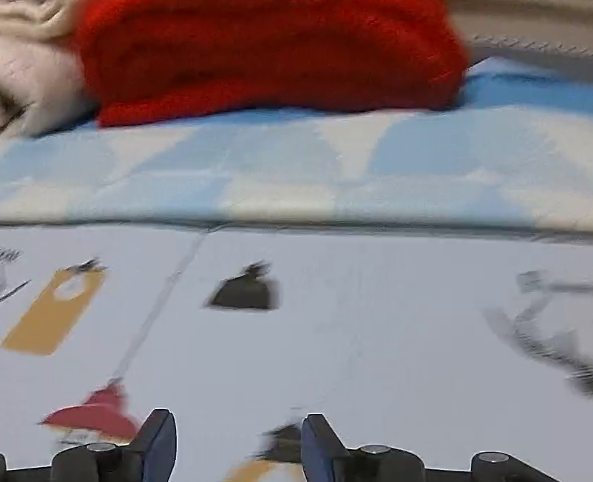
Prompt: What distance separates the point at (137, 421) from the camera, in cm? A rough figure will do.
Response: 33 cm

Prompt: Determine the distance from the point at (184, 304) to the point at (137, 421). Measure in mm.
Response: 124 mm

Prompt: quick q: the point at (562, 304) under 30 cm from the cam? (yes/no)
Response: No

